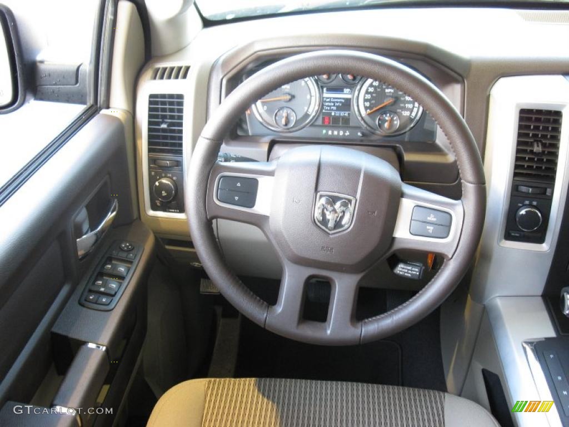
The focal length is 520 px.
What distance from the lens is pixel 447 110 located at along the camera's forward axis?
35.1 inches

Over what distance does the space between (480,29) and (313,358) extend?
1.17 meters

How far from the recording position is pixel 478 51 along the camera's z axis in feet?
4.06

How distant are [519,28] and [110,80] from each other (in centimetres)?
107

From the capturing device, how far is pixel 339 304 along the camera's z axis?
1.01m

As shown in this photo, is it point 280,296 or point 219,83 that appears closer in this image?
point 280,296

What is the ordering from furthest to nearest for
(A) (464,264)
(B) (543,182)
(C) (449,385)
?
1. (C) (449,385)
2. (B) (543,182)
3. (A) (464,264)

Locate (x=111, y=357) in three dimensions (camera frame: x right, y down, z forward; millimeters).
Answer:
(-368, 308, 1102)

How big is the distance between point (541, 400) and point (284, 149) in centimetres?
76

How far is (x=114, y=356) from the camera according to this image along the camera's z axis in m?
1.13

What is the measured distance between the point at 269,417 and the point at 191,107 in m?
0.74

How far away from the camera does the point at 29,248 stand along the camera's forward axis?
911 mm

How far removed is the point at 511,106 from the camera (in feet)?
3.76

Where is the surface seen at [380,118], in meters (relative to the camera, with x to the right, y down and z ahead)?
(0.24, -0.23, 1.27)

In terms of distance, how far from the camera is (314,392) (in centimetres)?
113

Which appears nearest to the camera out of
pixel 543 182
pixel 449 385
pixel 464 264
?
pixel 464 264

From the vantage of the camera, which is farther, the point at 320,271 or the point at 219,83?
the point at 219,83

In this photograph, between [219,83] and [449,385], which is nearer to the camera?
[219,83]

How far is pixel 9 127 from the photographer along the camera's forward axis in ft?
4.05

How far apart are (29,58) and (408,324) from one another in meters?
1.11

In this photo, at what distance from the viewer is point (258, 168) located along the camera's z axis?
103 cm

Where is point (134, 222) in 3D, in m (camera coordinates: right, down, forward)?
(-0.40, 0.02, 1.39)

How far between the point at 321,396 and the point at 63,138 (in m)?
0.81
